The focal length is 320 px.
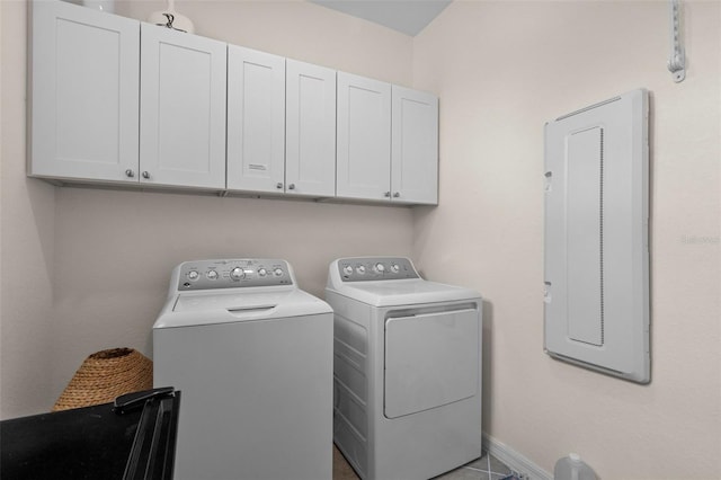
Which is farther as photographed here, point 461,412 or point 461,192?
point 461,192

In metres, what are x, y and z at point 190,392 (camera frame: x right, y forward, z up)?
(-0.65, 1.24, -0.59)

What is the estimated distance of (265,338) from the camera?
1.37m

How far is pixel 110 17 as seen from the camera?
150cm

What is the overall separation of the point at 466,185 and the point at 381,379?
133 cm

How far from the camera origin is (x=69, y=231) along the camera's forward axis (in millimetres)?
1696

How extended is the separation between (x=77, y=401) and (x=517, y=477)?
82.3 inches

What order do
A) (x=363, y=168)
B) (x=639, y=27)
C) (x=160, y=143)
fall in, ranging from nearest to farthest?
1. (x=639, y=27)
2. (x=160, y=143)
3. (x=363, y=168)

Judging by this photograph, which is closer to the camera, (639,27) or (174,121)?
(639,27)

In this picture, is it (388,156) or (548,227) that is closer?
(548,227)

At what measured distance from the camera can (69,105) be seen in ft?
4.73

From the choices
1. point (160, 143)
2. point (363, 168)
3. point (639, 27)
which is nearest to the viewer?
point (639, 27)

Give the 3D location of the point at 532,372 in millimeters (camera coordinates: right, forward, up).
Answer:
(922, 1731, -711)

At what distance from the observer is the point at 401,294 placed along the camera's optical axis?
168 cm

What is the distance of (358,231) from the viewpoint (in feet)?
8.11

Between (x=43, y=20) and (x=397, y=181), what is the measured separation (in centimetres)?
191

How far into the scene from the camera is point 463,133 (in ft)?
7.13

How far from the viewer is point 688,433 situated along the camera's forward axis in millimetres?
1177

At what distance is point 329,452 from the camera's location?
148 centimetres

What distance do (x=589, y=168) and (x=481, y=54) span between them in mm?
1079

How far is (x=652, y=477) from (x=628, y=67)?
65.1 inches

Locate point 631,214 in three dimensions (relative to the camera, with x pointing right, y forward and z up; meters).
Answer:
(1.09, 1.29, 0.10)

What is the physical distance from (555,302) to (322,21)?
237 cm
